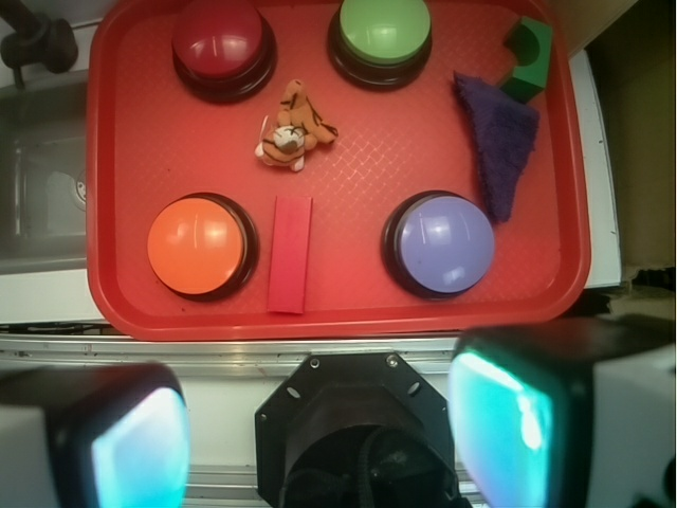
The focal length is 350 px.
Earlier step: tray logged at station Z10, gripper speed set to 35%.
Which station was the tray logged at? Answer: The tray was logged at station Z10.
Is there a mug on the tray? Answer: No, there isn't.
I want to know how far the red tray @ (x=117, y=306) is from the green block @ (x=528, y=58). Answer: Around 0.402m, point to point.
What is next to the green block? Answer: A purple cloth is next to the green block.
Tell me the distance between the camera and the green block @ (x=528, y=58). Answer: Around 0.281m.
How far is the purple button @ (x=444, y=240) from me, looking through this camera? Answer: That's 0.257m.
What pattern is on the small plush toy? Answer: Stripes
